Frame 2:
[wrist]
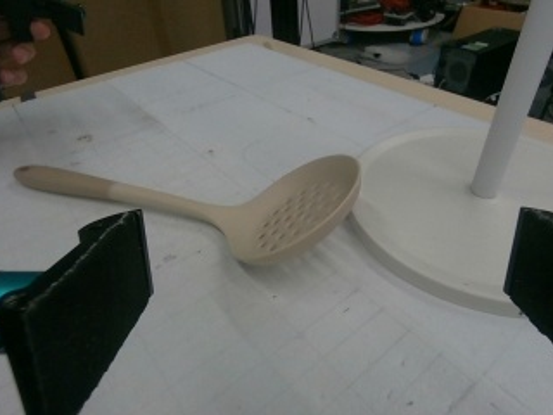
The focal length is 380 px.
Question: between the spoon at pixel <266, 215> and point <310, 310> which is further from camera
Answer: the spoon at pixel <266, 215>

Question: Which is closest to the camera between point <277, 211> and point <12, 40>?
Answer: point <277, 211>

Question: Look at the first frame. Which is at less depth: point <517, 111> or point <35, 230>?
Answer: point <517, 111>

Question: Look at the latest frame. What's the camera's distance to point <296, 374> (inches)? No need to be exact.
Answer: 8 in

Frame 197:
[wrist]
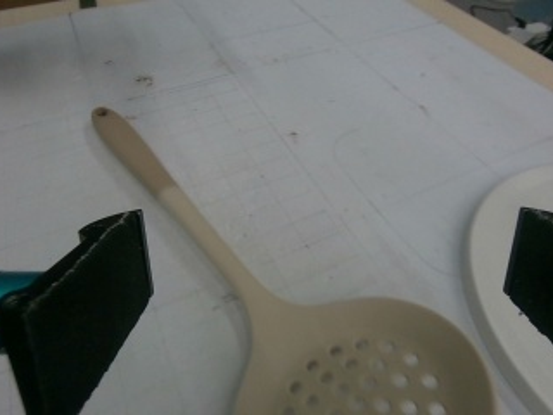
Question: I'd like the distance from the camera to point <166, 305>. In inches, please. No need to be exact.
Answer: 8 in

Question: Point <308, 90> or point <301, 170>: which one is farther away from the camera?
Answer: point <308, 90>

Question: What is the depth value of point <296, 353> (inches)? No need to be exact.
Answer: 7 in

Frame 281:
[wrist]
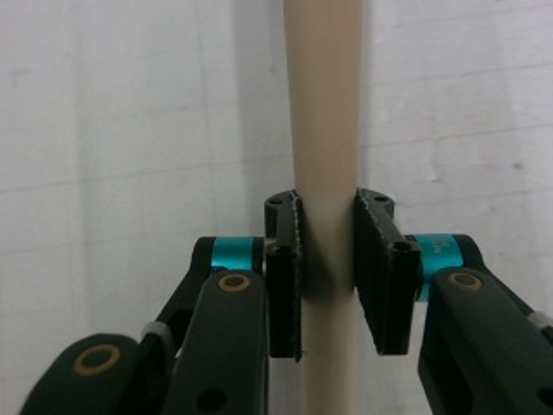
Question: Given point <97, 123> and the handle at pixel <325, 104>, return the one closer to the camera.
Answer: the handle at pixel <325, 104>

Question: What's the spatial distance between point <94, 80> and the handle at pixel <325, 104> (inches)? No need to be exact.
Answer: 3 in

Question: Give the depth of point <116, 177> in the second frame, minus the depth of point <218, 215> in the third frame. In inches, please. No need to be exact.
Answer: 6 in

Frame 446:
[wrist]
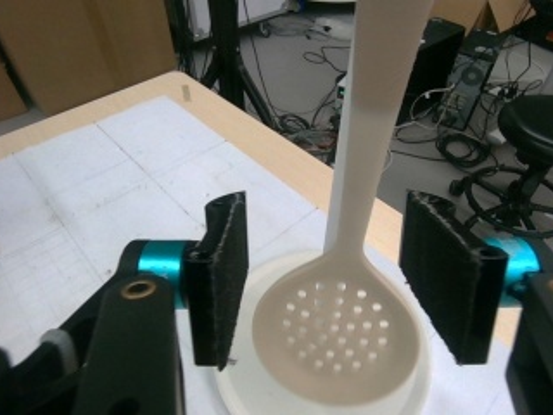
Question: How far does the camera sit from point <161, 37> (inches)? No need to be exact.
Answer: 78 in

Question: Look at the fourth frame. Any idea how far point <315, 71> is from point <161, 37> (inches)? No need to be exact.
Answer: 33 in

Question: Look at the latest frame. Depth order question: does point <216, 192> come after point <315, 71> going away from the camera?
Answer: no

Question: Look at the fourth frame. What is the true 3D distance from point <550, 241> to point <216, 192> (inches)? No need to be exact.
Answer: 52 in

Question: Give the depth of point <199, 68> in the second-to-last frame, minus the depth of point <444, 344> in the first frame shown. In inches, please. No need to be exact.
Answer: -3 in

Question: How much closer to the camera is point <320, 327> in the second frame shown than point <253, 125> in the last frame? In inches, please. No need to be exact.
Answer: 18 in

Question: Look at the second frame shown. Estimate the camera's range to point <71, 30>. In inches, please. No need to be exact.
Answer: 16 in

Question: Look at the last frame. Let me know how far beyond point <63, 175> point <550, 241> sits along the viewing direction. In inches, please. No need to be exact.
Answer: 29 in

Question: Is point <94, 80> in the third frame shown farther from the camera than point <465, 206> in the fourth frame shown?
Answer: no

